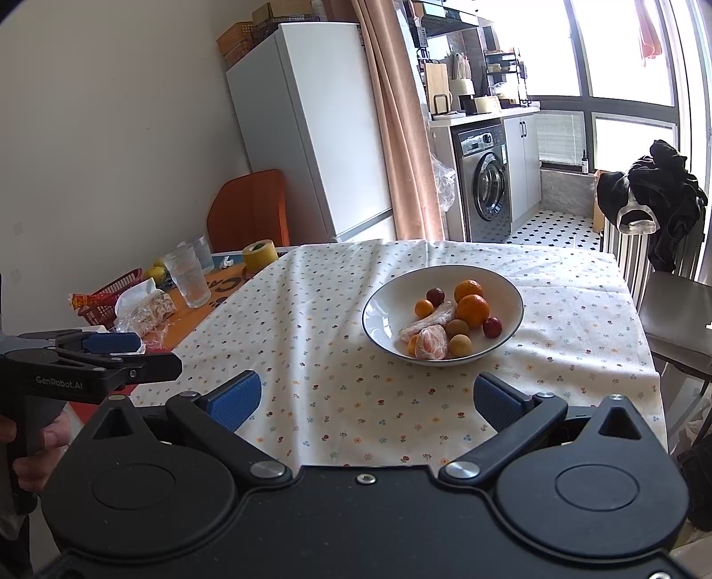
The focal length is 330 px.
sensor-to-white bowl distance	46.6 centimeters.
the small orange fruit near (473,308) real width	4.0 centimeters.
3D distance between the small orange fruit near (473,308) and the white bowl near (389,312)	12.1 centimeters.
